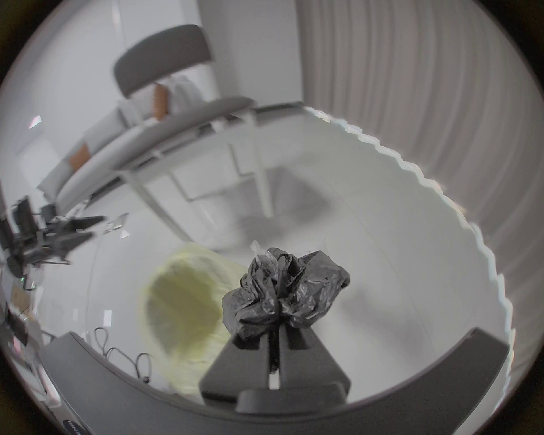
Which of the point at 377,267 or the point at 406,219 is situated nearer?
the point at 377,267

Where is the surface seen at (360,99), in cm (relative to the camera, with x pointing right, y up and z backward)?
(76.5, 102.3, -93.0)

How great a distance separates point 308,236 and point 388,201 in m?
0.47

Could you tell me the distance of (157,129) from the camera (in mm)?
255

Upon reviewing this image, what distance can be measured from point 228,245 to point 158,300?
1.116ft

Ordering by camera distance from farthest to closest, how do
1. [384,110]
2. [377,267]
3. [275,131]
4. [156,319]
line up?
[275,131] > [384,110] > [377,267] > [156,319]

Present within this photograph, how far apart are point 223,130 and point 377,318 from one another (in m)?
0.69

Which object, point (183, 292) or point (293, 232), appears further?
point (293, 232)

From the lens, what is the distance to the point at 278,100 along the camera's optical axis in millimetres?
1666

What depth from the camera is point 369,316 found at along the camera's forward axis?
0.35 metres

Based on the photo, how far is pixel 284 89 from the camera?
5.117 ft

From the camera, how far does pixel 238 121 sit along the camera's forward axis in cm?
33.3

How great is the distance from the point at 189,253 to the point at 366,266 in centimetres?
54.7

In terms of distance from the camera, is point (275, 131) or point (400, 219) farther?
point (275, 131)

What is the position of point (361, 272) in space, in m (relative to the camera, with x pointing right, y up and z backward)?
(0.310, -0.187, -0.442)

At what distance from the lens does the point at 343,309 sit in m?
0.38

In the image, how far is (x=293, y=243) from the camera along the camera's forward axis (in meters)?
0.55

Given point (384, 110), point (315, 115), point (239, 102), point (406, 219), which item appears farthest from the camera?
point (315, 115)

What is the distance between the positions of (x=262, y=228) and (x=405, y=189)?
0.83m

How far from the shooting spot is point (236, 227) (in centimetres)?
62.5

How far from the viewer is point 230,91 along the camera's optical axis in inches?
56.82

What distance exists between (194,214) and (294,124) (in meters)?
1.32

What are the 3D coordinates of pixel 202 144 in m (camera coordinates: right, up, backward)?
(-0.170, 0.182, -0.320)
